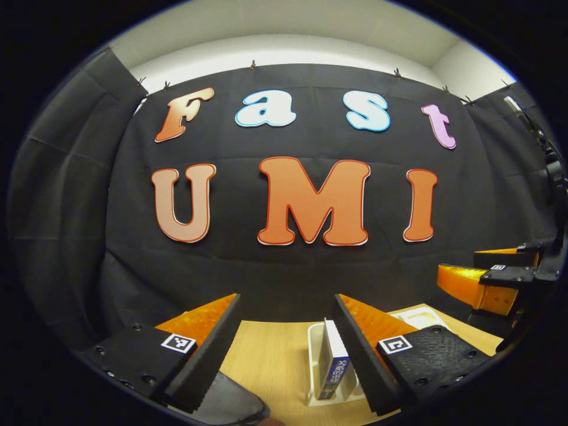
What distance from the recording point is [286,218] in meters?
0.531

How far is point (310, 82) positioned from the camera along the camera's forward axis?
0.543 m

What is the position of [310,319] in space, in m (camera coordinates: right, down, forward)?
(0.092, 0.422, 0.559)

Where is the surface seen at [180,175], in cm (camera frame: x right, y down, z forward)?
(-34.6, -14.4, 55.7)

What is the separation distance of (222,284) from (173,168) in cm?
47.9

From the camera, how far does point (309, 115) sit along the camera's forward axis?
543mm

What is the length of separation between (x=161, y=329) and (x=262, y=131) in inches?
23.68

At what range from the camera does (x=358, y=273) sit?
54.7 cm

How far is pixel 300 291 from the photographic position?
0.556 metres

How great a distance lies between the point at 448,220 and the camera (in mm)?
505

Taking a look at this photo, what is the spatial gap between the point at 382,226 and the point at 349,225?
0.380ft

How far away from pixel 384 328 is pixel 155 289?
2.680ft

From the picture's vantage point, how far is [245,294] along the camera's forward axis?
22.19 inches

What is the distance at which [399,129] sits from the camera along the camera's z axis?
1.692 feet
